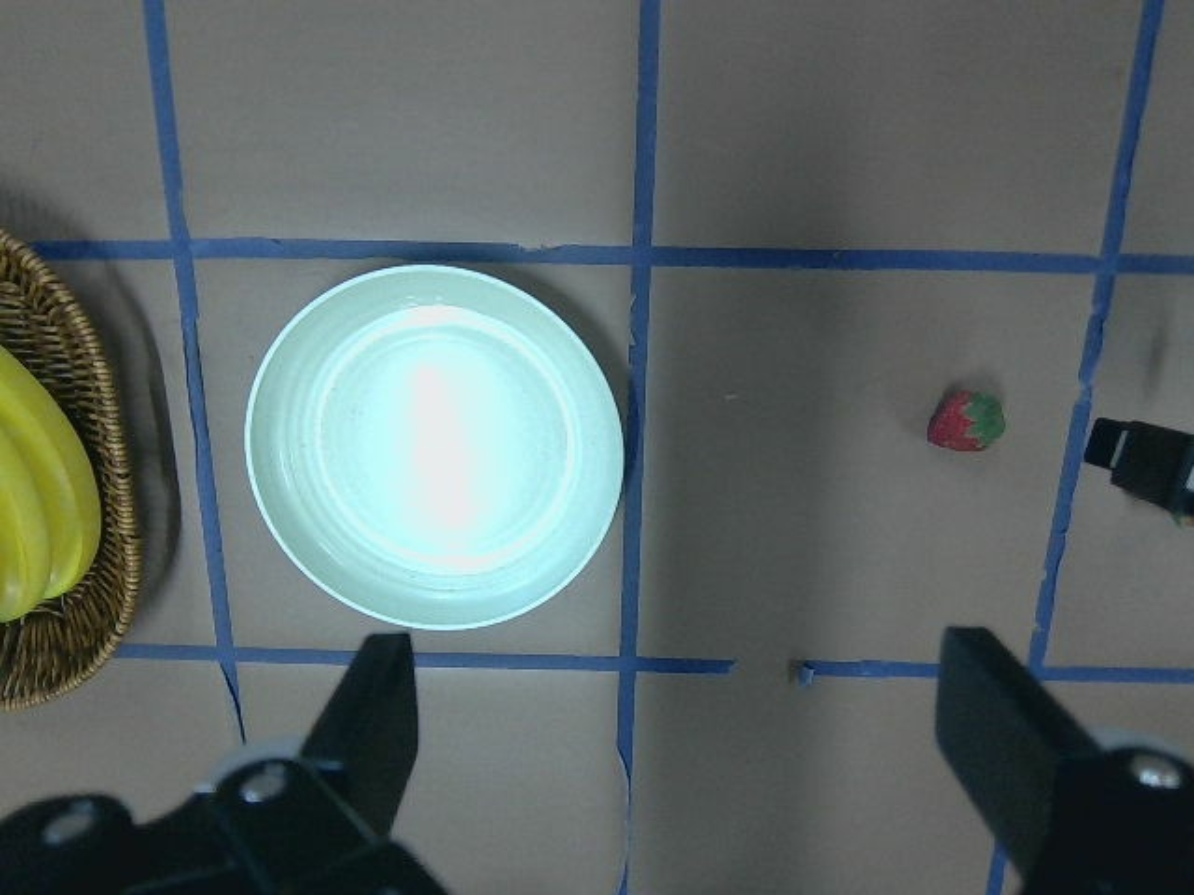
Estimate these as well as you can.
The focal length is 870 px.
Q1. Would the claim that the pale mint plate at (x=433, y=429) is smaller than the strawberry at (x=967, y=420) be incorrect for the real objects?
1. no 2. yes
A1. 2.

Q2. If the left arm grips the pale mint plate at (x=433, y=429) across its width and the right arm grips the strawberry at (x=967, y=420) the same way, which arm's gripper is open wider, left arm or right arm?
1. right arm 2. left arm
A2. 2.

